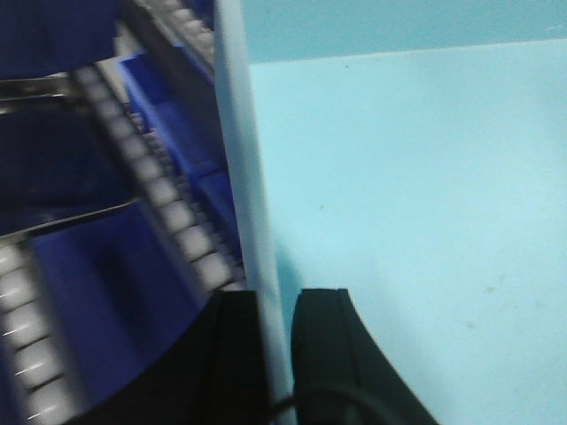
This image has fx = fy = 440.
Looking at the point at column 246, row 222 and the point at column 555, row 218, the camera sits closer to the point at column 246, row 222.
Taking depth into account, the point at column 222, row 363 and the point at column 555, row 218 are 0.197 meters apart.
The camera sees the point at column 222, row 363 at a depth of 0.088 meters.
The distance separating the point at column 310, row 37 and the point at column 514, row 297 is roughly 0.154 meters.
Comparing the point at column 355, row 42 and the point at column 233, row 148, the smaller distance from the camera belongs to the point at column 233, row 148.
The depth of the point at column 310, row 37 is 0.212 meters.
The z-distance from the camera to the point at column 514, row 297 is 0.201 meters.
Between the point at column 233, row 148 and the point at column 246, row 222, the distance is 0.025 meters.
